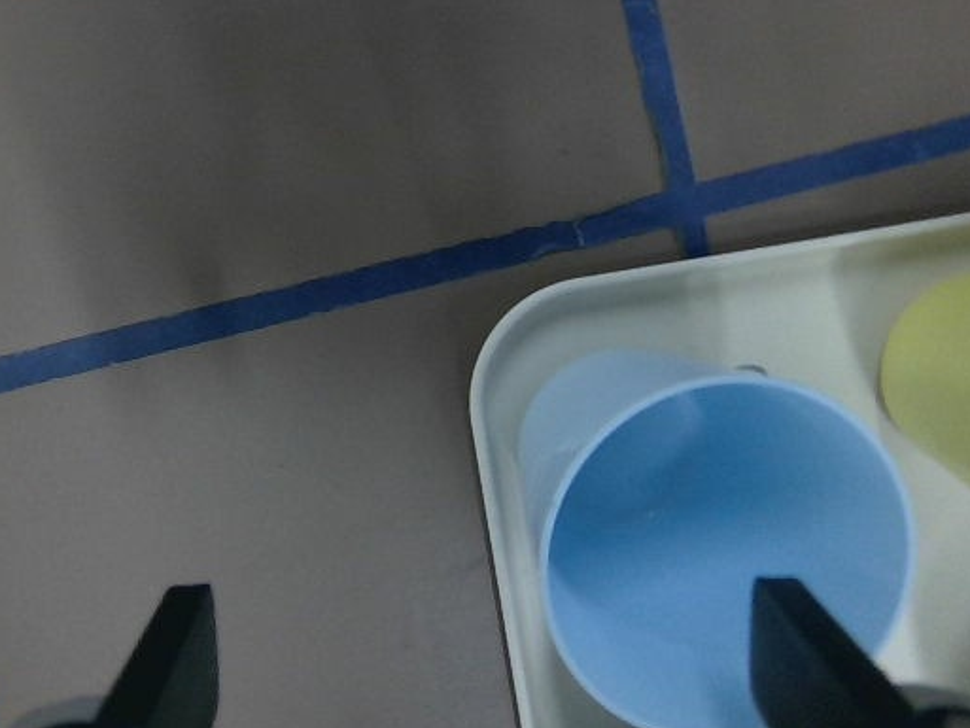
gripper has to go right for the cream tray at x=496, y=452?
Yes.

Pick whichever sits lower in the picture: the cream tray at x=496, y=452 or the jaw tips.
The jaw tips.

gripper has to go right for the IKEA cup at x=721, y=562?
Yes.

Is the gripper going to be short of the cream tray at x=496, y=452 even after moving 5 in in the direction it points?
No.

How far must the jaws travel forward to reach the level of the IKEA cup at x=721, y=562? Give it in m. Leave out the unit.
0.079

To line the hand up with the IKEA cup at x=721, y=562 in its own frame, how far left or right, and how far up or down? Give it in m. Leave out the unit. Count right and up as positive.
0.074, -0.028

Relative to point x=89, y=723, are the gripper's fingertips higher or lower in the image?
Higher.

